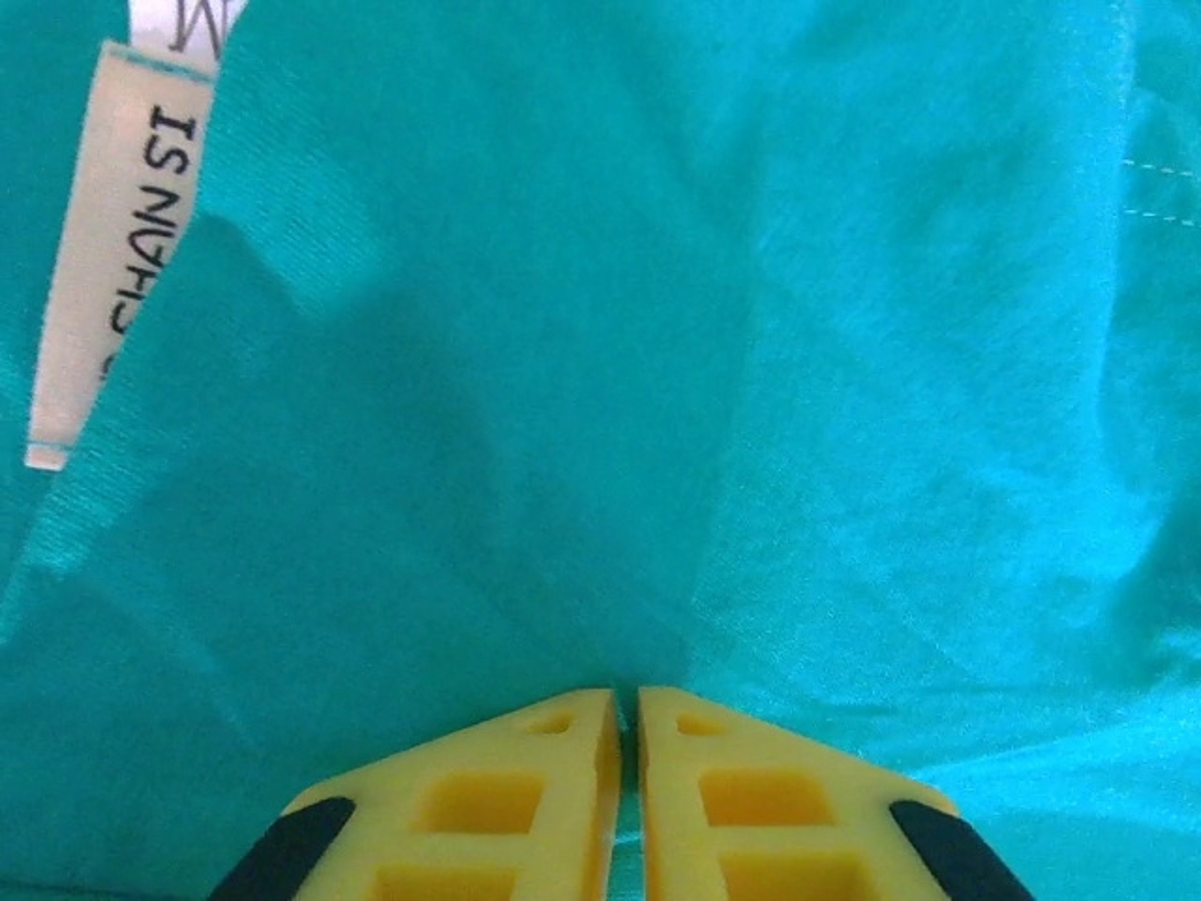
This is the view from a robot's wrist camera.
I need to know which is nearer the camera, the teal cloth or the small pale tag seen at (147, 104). The small pale tag.
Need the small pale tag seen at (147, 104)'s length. 3.4 cm.
